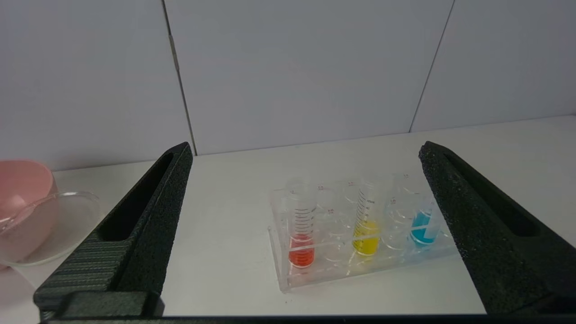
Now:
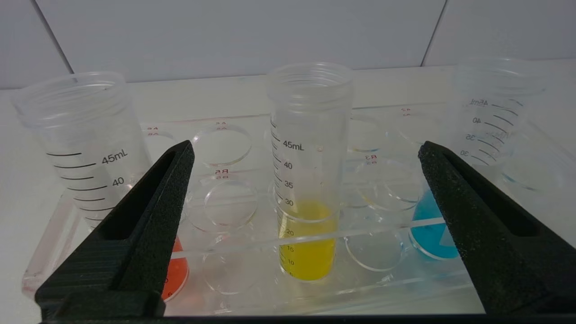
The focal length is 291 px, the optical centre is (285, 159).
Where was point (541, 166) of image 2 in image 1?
hidden
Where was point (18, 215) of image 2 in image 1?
[186, 240]
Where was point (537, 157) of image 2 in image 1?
hidden
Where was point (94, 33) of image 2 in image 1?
[199, 128]
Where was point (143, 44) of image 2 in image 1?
[227, 132]
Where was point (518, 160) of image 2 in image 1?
hidden
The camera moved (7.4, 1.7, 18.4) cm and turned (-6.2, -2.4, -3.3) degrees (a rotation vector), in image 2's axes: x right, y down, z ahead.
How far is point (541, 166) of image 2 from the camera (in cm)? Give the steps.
Match in image 1: hidden, so can't triangulate
Depth by eye ≈ 25.4 cm
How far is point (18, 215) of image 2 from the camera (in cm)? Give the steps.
Match in image 1: (186, 240)
Lens distortion: small
Corrected for the turn = (186, 240) rotated by (6.2, 2.4, 3.3) degrees = (198, 201)
Disparity in x = 198 - 18 = 180 px
Pixels from centre = 198 - 285 = -87 px
Depth = (focal length · move right - pixels from centre · move ahead) / disparity = (291 · 7.4 - (-87) · 18.4) / 180 = (2153.4 - (-1600.8)) / 180 = 3754.2 / 180 = 20.9 cm
